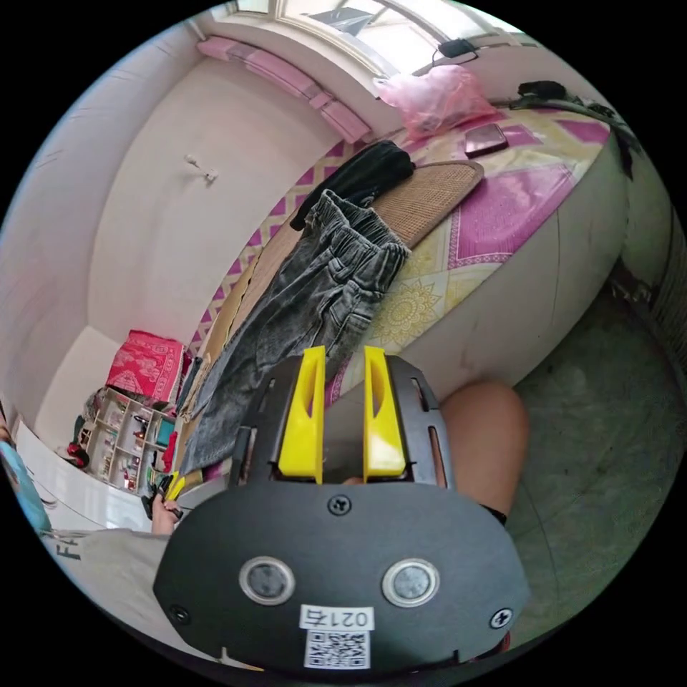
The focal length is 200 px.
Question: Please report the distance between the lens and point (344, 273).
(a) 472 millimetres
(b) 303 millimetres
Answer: b

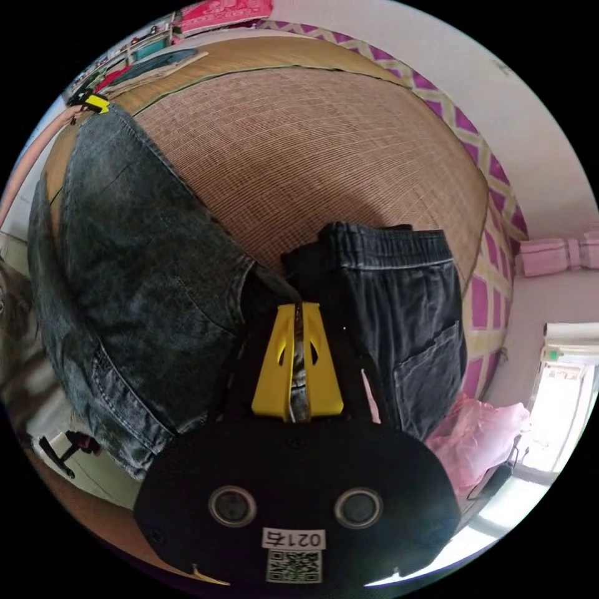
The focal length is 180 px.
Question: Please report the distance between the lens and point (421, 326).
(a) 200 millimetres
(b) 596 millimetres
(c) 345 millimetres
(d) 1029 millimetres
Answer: a

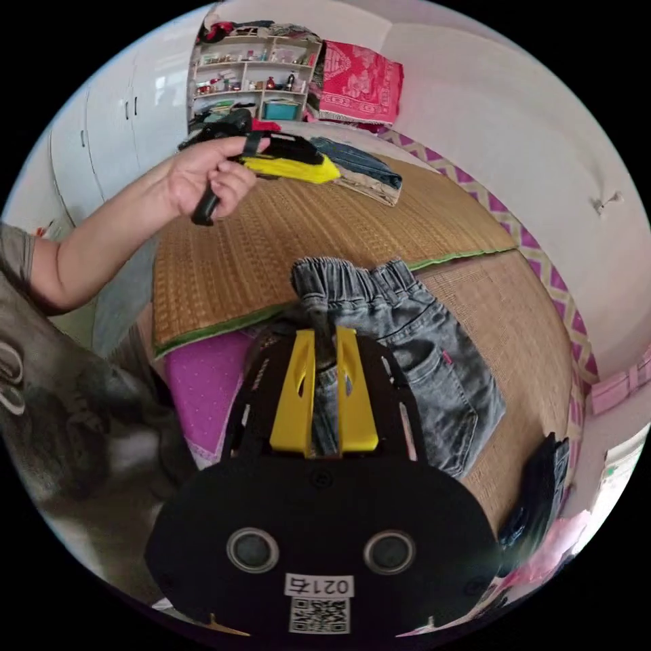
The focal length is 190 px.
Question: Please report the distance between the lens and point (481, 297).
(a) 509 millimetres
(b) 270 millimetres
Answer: a

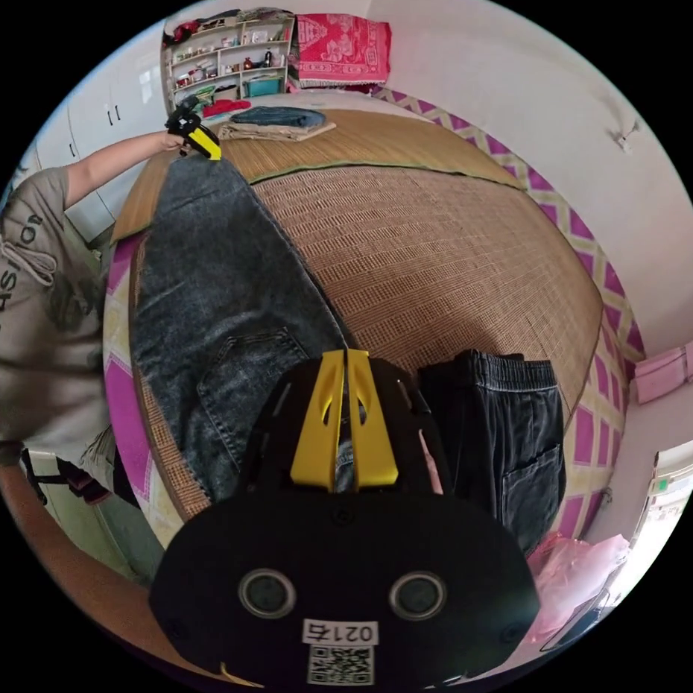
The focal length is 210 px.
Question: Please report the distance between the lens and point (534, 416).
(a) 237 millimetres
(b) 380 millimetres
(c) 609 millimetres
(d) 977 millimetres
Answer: a

